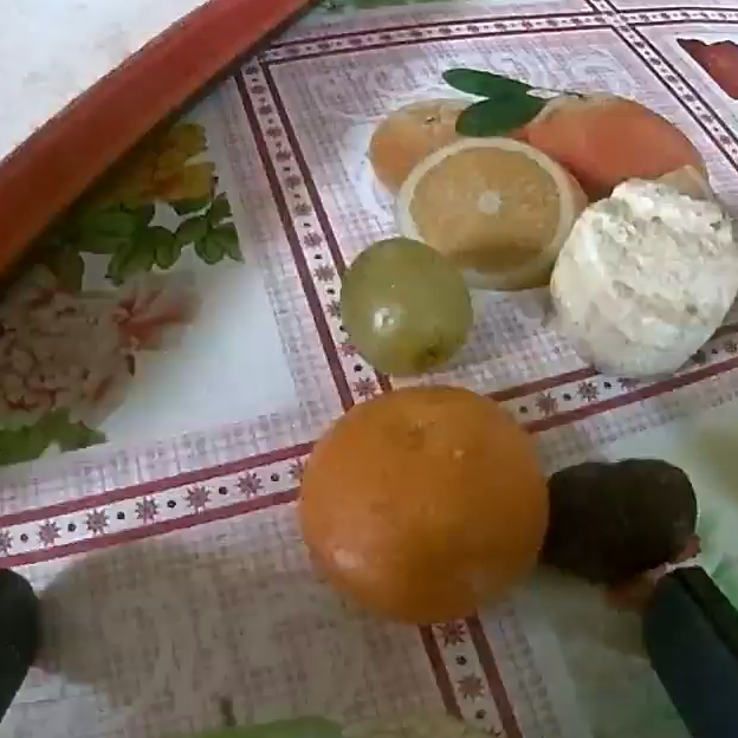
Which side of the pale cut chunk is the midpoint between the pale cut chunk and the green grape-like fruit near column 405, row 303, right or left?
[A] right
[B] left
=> [B]
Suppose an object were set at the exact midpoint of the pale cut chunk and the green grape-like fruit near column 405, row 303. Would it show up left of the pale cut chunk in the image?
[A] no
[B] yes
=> [B]
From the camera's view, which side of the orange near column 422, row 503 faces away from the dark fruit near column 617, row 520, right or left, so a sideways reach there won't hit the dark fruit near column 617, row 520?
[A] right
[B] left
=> [B]
